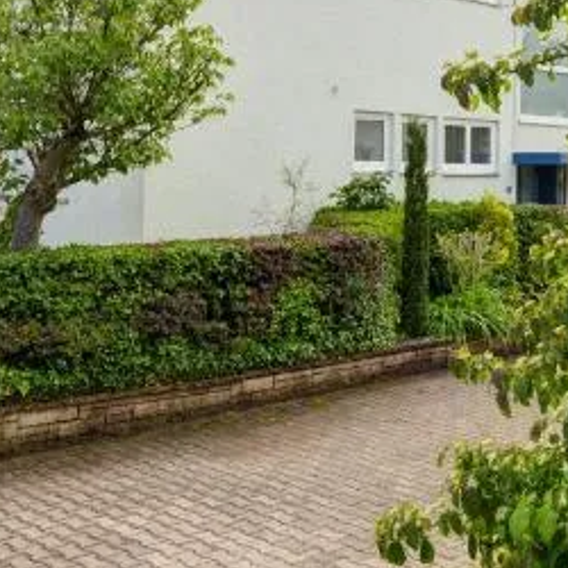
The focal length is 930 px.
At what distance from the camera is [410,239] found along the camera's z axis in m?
11.5

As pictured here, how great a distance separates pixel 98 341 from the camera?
8.31 metres

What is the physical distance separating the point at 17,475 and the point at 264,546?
2.35 metres

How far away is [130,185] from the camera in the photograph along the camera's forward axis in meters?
11.9

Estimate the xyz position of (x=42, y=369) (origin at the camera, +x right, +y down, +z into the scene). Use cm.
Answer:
(-204, 69, 807)

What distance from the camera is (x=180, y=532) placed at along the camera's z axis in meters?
6.38

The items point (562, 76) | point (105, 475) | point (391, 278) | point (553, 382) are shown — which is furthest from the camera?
point (562, 76)

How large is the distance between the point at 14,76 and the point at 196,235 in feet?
14.7

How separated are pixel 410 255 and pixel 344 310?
1.52 metres

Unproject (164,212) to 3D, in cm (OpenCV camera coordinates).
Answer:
(-154, -94, 1207)

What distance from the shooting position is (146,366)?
28.4ft

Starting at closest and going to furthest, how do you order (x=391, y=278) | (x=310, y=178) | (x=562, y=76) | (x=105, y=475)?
(x=105, y=475)
(x=391, y=278)
(x=310, y=178)
(x=562, y=76)

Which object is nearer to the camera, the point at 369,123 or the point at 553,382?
the point at 553,382

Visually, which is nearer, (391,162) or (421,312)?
(421,312)

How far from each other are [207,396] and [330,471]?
191 cm

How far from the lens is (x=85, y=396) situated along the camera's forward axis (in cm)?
833

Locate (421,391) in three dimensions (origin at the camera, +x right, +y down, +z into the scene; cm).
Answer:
(150, 115, 1044)

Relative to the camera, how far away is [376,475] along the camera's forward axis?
24.9 ft

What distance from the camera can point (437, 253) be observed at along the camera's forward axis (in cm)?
1236

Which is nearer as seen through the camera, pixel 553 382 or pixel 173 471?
pixel 553 382

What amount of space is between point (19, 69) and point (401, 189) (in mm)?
8038

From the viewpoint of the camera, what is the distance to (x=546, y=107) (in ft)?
60.6

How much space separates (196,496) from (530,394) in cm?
444
